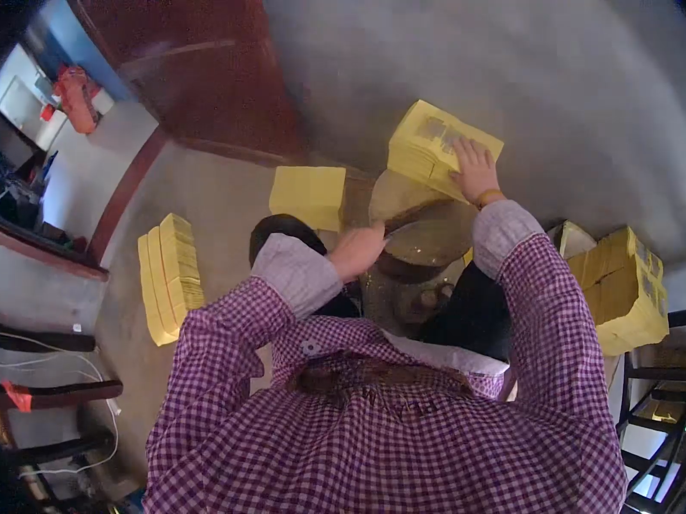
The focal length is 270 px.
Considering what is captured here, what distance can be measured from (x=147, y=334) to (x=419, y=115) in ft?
3.699

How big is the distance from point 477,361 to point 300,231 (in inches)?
15.00

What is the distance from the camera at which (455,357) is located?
39.0 centimetres

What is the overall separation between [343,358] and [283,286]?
159mm

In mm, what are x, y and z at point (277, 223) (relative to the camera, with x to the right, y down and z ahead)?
(-116, -59, 456)

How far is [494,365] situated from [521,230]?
231 mm

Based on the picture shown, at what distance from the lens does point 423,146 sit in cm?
47.3

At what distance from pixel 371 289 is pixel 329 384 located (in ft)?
1.625

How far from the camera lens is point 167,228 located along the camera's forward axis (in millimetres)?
830

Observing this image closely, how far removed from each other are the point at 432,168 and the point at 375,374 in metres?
0.415

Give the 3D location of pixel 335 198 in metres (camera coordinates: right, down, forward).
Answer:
(-0.023, -0.169, 0.758)

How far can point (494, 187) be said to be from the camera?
0.426m

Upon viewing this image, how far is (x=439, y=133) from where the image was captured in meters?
0.476

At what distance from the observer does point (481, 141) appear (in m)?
0.465

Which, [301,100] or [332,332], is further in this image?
[301,100]

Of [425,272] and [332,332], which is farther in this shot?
[425,272]

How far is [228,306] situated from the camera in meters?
0.299

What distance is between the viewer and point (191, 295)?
79.3 cm

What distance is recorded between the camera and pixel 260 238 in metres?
0.450

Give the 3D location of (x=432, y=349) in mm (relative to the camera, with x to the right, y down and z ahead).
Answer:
(150, 157, 411)
